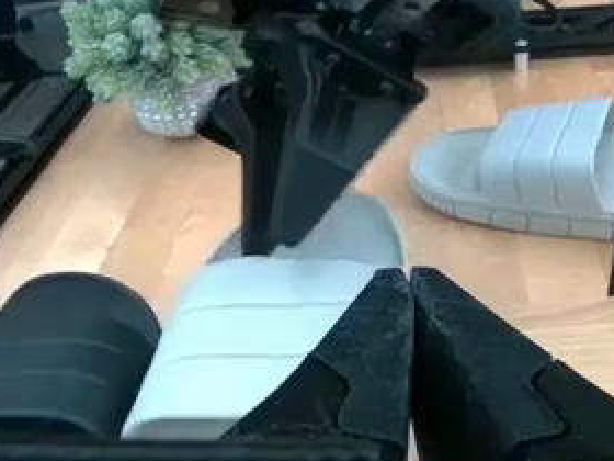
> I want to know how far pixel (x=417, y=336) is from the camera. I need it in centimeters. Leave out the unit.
8.6
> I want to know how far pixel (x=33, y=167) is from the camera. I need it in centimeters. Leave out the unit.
60.7
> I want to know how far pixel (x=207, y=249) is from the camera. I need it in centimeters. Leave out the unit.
50.2
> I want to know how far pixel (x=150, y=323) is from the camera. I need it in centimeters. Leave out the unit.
35.1
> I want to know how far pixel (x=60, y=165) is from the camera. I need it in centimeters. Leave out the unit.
62.0
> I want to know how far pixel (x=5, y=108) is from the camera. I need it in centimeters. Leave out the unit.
264.8
